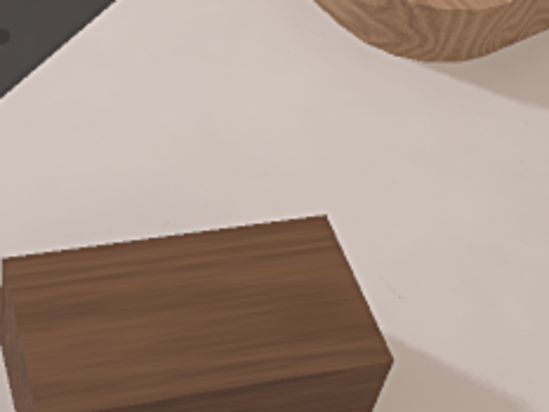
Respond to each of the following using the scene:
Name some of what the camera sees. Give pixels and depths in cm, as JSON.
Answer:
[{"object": "block", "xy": [187, 349], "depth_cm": 34.3}]

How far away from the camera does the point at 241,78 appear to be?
0.48 meters

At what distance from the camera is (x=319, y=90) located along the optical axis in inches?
18.97

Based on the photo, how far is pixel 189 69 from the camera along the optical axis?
0.48m

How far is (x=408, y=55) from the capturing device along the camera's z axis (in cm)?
50.3

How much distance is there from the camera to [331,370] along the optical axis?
0.35m
